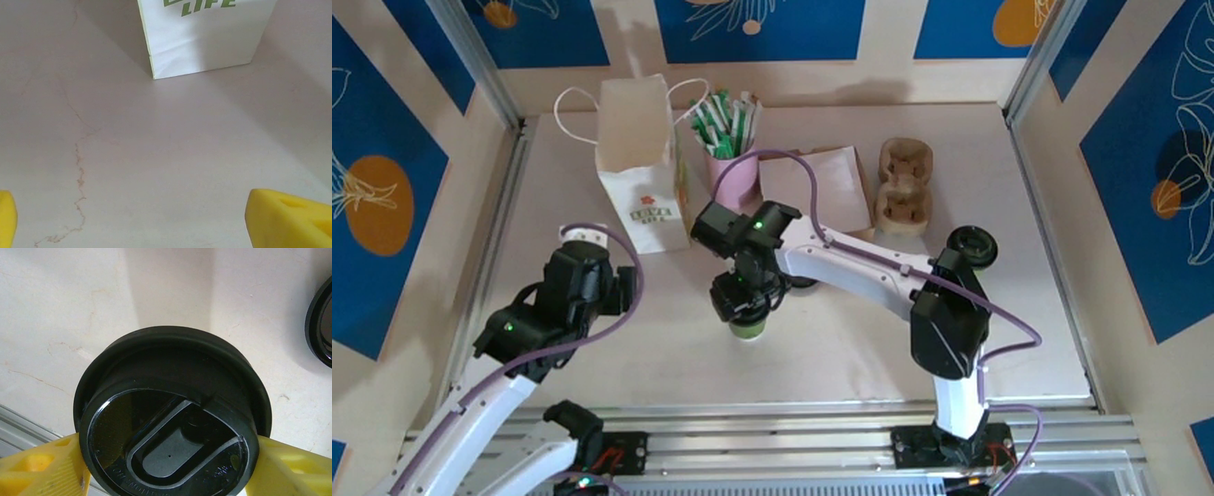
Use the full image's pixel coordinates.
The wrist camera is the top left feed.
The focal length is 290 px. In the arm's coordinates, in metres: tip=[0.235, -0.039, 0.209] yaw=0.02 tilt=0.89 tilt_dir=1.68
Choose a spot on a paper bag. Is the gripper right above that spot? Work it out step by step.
Paper bag: pixel (205, 1)
Where the gripper would land: (154, 223)
Gap right in the picture ≈ 0.054 m
Gap up in the picture ≈ 0.160 m
Picture right, in the arm's axes = (cos(yaw), sin(yaw)) = (cos(0.02), sin(0.02)) = (1.000, 0.020)
Picture up, in the arm's axes = (-sin(yaw), cos(yaw)) = (-0.020, 1.000)
Move = gap right * picture right + gap up * picture up = 0.054 * (1.000, 0.020) + 0.160 * (-0.020, 1.000) = (0.051, 0.161) m
Target = tip + move = (0.235, -0.039) + (0.051, 0.161) = (0.286, 0.122) m
Distance to move = sqrt(0.051^2 + 0.161^2) = 0.169 m
Lined up (within 0.02 m)? 0.169 >= 0.02, so no
